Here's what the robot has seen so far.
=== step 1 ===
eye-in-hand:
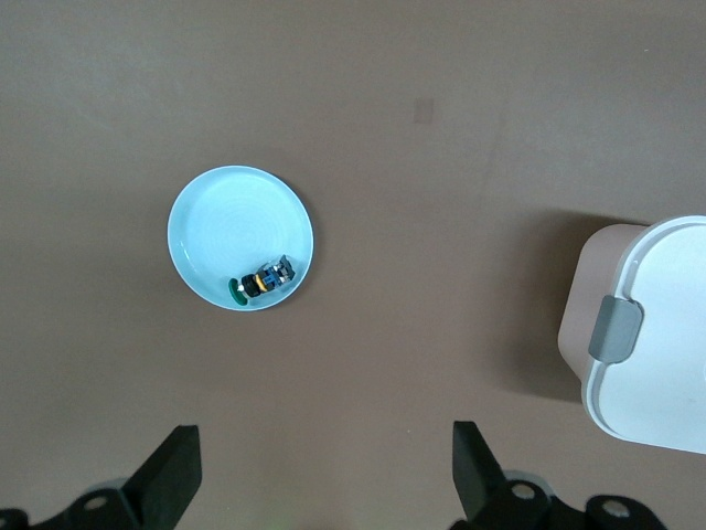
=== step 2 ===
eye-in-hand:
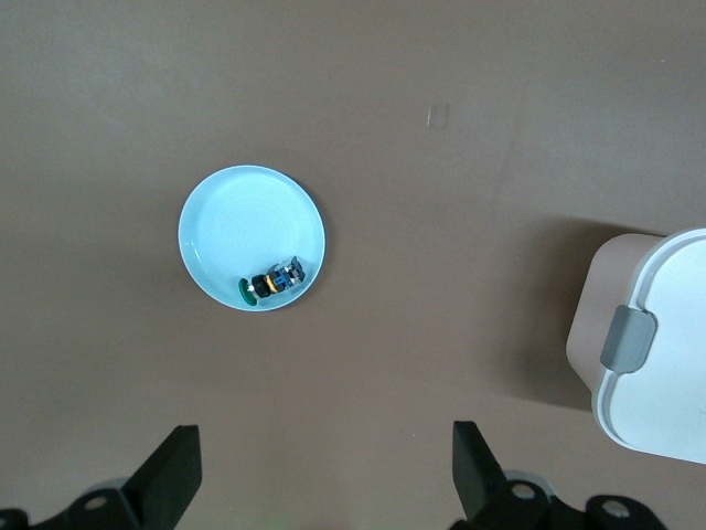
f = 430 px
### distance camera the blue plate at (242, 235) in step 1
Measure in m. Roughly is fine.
around 0.55 m

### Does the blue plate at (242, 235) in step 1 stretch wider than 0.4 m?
no

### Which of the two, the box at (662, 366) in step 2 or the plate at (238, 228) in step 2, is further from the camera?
the plate

